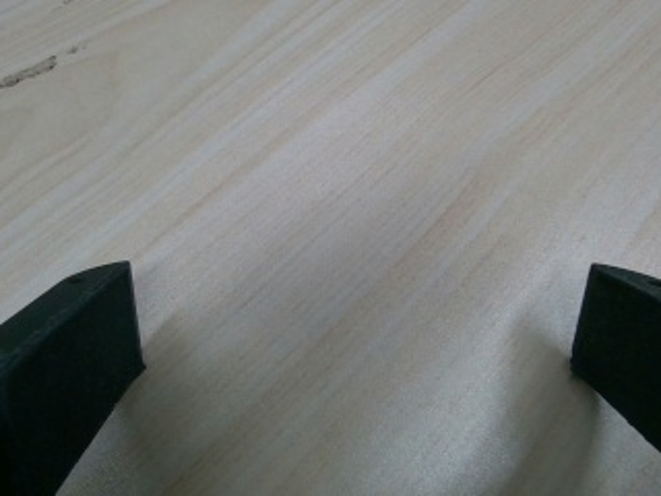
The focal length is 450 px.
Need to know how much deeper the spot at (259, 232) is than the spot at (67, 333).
4.9 cm

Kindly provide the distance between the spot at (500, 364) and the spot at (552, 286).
2.4 cm

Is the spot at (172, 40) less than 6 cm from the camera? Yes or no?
no

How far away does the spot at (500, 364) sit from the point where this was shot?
9.7 cm

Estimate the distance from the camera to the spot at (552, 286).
10.6 cm

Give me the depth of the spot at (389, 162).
12.1 cm

